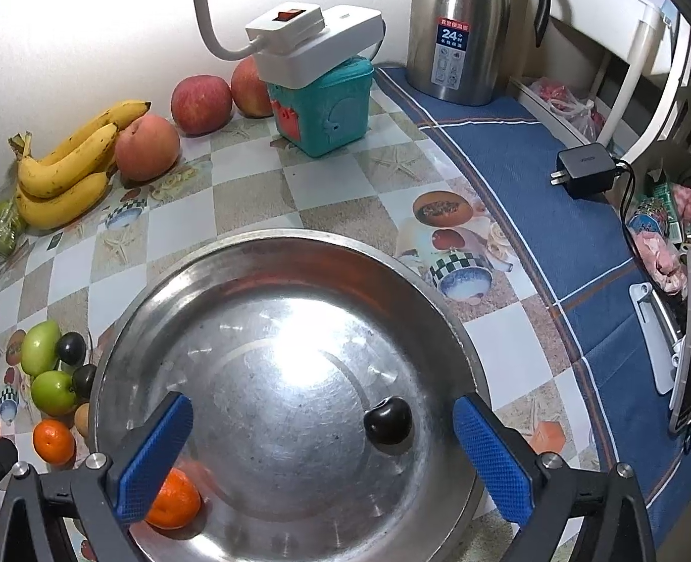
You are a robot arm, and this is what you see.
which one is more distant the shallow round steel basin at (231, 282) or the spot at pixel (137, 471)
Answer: It's the shallow round steel basin at (231, 282).
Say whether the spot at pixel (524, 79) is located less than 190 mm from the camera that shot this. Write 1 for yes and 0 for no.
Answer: 0
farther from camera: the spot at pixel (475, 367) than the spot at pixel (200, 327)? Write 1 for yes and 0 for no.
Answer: 0
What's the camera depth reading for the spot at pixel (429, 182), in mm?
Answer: Maybe 260 mm.
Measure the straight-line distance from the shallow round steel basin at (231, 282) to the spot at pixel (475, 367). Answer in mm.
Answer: Around 159 mm, point to point.
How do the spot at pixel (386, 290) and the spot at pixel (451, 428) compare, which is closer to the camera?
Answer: It's the spot at pixel (451, 428).
